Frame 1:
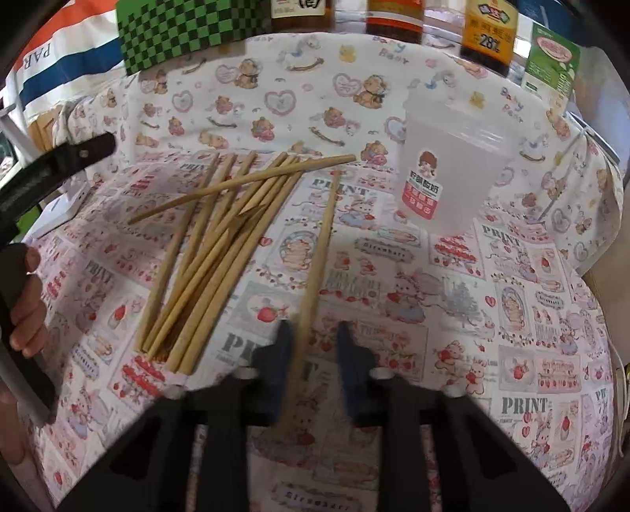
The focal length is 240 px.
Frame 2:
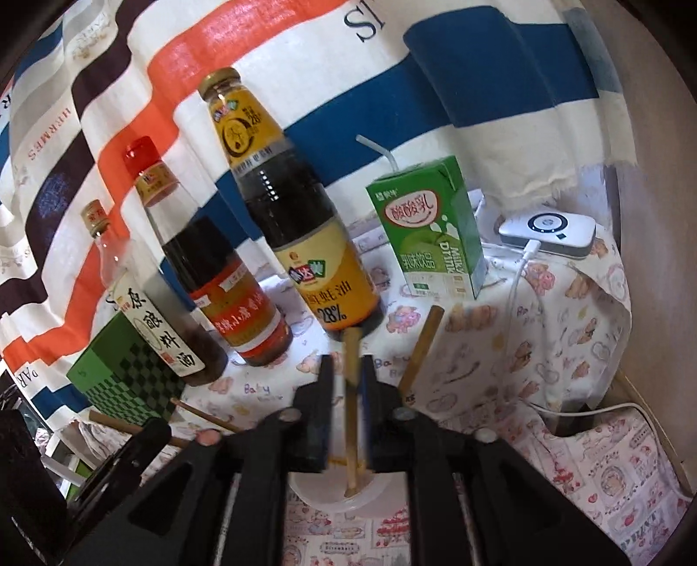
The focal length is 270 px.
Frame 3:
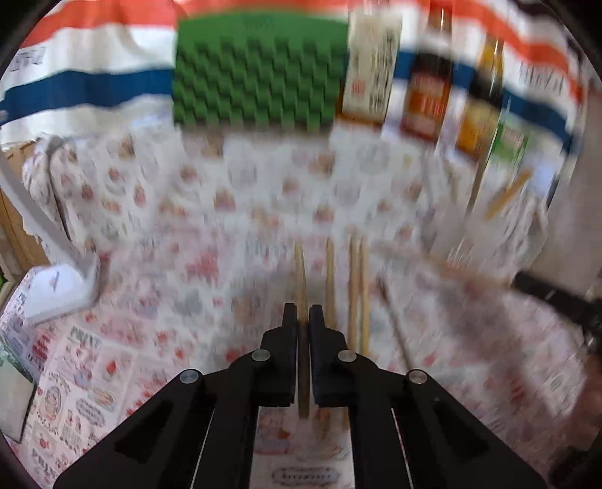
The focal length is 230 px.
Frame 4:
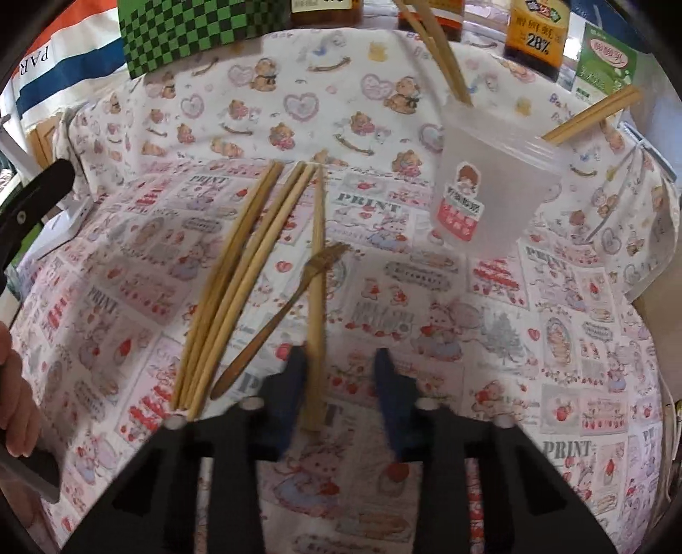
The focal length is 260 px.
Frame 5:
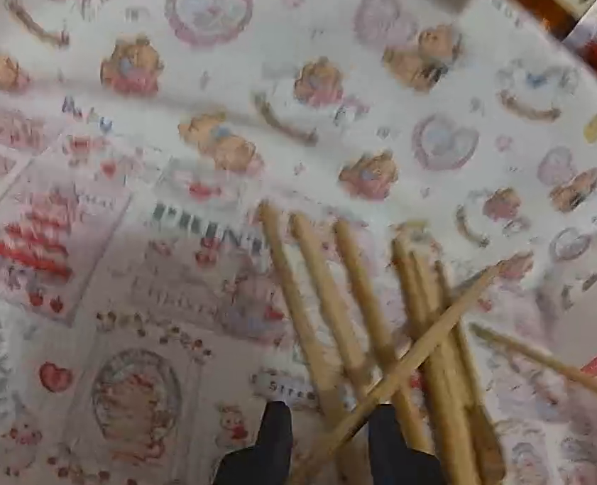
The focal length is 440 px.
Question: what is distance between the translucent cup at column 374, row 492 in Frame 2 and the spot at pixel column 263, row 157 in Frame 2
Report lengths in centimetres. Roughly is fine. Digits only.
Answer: 24

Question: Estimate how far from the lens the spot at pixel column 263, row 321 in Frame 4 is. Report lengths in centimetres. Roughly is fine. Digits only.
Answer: 14

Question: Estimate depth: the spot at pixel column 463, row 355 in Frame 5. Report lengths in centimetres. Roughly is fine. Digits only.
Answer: 20

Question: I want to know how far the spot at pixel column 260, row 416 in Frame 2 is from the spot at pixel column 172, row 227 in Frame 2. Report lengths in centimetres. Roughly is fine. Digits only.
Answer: 21

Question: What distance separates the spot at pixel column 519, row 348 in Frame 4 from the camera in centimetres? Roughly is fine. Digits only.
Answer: 13

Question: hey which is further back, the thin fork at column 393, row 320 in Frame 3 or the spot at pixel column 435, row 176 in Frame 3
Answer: spot at pixel column 435, row 176 in Frame 3

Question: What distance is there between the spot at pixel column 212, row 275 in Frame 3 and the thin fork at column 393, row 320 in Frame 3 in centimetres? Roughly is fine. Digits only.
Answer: 20

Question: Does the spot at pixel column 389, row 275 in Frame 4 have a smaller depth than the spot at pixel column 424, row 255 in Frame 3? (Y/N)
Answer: Y

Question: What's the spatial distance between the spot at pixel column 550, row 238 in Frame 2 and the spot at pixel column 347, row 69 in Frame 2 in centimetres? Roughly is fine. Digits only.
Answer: 22

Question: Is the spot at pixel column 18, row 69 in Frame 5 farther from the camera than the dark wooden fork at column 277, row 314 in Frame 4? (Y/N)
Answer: Y

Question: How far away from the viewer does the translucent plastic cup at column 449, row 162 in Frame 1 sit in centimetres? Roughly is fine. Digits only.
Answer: 13

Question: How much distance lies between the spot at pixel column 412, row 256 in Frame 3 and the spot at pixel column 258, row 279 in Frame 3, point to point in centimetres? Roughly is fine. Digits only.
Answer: 22

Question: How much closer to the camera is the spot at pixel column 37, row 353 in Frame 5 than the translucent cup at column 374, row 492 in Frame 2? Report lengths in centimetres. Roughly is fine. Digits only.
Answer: 4

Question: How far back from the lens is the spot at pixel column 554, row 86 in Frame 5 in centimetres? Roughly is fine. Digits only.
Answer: 19

